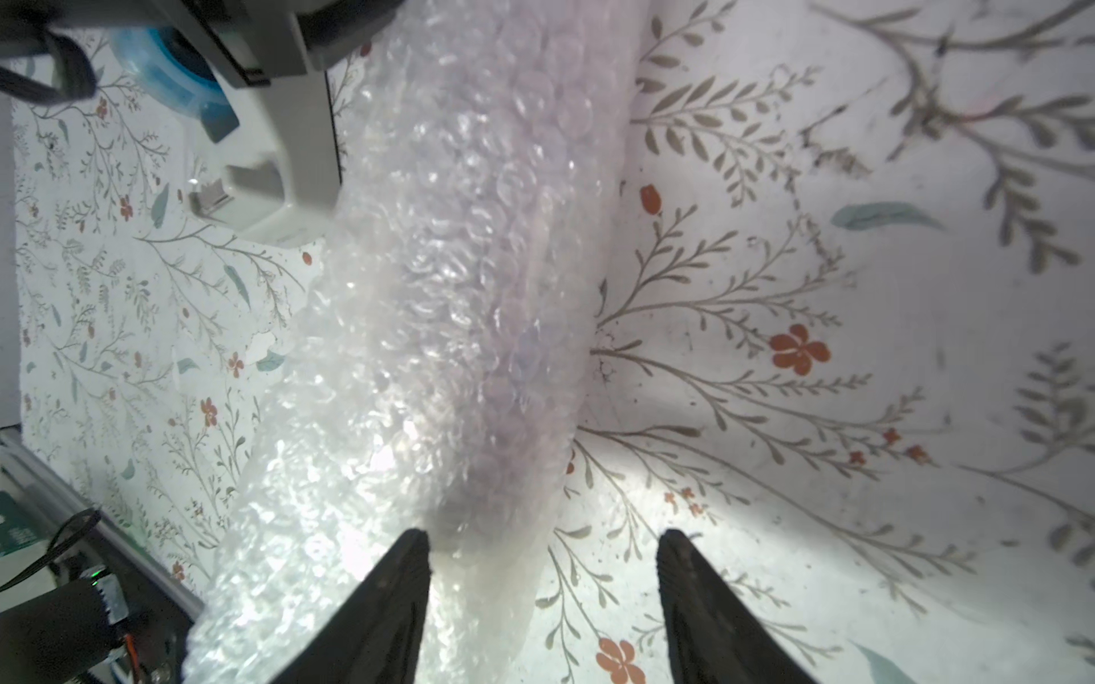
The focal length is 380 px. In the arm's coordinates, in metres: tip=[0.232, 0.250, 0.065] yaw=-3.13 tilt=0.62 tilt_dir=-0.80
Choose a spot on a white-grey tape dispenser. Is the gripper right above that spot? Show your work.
White-grey tape dispenser: at (266, 178)
Where the gripper would land: (605, 479)
Error right in the picture ≈ -0.139 m
Error up in the picture ≈ 0.110 m
Picture right, in the arm's axes = (cos(yaw), sin(yaw)) = (cos(-3.13), sin(-3.13)) = (-1.000, -0.012)
Picture up, in the arm's axes = (-sin(yaw), cos(yaw)) = (0.012, -1.000)
Move = error right · picture right + error up · picture up = -0.139 · (-1.000, -0.012) + 0.110 · (0.012, -1.000) = (0.140, -0.108) m
Target = tip + move = (0.232, 0.250) + (0.140, -0.108) = (0.372, 0.142) m
Length of the move = √(0.140² + (-0.108)²) = 0.177 m
Lined up (within 0.02 m)? 0.177 ≥ 0.02, so no
